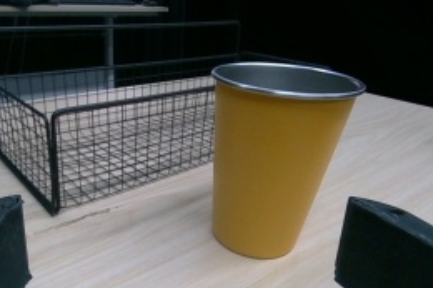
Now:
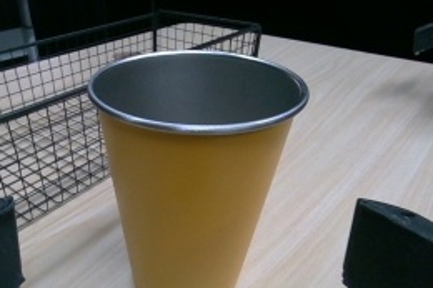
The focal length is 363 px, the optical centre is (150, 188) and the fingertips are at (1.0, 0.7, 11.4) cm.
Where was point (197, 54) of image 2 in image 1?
[285, 65]
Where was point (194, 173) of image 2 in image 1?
[280, 128]
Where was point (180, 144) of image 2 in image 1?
[275, 104]
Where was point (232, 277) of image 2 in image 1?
[293, 234]
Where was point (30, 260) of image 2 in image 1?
[131, 211]
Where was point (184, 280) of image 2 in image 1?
[256, 221]
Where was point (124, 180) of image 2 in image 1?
[228, 135]
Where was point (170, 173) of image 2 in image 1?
[264, 127]
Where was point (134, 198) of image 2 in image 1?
[233, 148]
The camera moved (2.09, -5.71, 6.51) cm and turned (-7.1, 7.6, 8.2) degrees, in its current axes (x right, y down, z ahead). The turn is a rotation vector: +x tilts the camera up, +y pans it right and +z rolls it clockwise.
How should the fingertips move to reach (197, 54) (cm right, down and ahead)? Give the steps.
In image 1: (285, 65)
Lens distortion: small
With the camera's turn undone = (285, 65) rotated by (7.1, -7.6, -8.2) degrees = (216, 3)
Parallax in y = 3 − 54 = -51 px
Pixels from centre = 3 − 188 = -185 px
Depth = (focal length × move down − pixels from centre × move ahead) ÷ parallax = (363 × (-5.71) − (-185) × 6.51) ÷ (-51) = (-2072.73 − (-1204.35)) ÷ (-51) = -868.38 ÷ (-51) = 17.0 cm
Right of the camera = (x − centre x) × depth ÷ focal length = (197 − 150) × 17.0 ÷ 363 = 2.2 cm
Down from the camera = (y − centre y) × depth ÷ focal length = (54 − 188) × 17.0 ÷ 363 = -6.3 cm
Offset = (right, down, depth) − fingertips = (2.2, -6.3, 17.0) − (1.0, 0.7, 11.4) = (1.2, -7.0, 5.6) cm
Between the fingers? no
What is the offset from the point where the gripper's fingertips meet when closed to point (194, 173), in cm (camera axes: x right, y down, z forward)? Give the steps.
In image 1: (280, 128)
Lens distortion: small
With the camera's turn undone = (280, 128) rotated by (7.1, -7.6, -8.2) degrees = (218, 69)
Parallax in y = 69 − 173 = -104 px
Pixels from centre = 69 − 188 = -119 px
Depth = (focal length × move down − pixels from centre × move ahead) ÷ parallax = (363 × (-5.71) − (-119) × 6.51) ÷ (-104) = (-2072.73 − (-774.69)) ÷ (-104) = -1298.04 ÷ (-104) = 12.5 cm
Right of the camera = (x − centre x) × depth ÷ focal length = (194 − 150) × 12.5 ÷ 363 = 1.5 cm
Down from the camera = (y − centre y) × depth ÷ focal length = (173 − 188) × 12.5 ÷ 363 = -0.5 cm
Offset = (right, down, depth) − fingertips = (1.5, -0.5, 12.5) − (1.0, 0.7, 11.4) = (0.5, -1.2, 1.1) cm
Between the fingers? maybe
